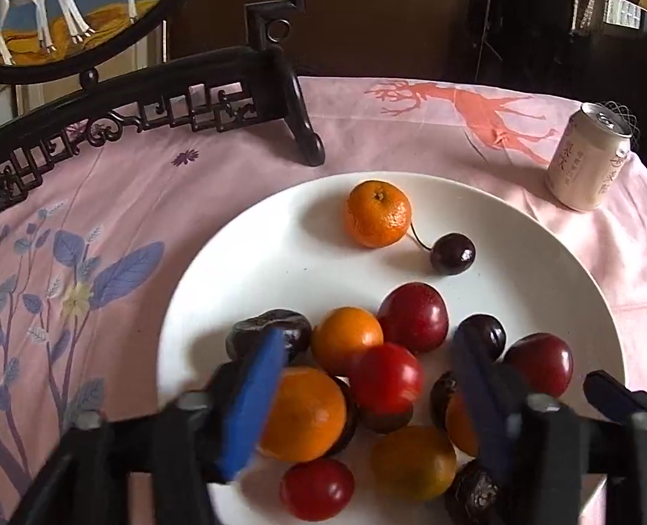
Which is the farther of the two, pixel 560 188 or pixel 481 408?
pixel 560 188

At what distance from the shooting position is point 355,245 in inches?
9.86

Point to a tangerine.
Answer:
(378,213)

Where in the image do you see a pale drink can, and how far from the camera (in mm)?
(591, 158), 243 mm

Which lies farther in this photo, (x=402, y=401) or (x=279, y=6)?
(x=279, y=6)

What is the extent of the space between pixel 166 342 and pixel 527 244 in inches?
9.05

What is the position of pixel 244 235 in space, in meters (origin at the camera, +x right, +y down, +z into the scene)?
(-0.050, -0.017, 0.229)

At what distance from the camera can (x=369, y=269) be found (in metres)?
0.240

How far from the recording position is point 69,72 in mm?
229

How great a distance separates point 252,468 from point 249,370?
3.73 inches

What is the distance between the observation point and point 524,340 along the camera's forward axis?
165 millimetres

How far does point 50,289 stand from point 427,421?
0.275 meters

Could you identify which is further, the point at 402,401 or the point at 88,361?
the point at 88,361

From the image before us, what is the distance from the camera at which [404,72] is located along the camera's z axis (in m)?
0.908

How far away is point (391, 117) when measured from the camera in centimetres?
37.9

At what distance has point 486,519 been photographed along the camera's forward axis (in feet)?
0.399

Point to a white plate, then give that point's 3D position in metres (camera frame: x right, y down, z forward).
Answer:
(270, 245), at (-0.035, -0.011, 0.239)

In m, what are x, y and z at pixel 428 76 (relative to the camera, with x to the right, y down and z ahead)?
(0.283, -0.514, 0.907)

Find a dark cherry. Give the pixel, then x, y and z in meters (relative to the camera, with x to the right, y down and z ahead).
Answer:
[452, 252], at (0.079, -0.005, 0.220)

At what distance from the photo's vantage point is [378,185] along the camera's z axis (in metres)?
0.235

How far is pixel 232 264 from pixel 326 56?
0.879 metres
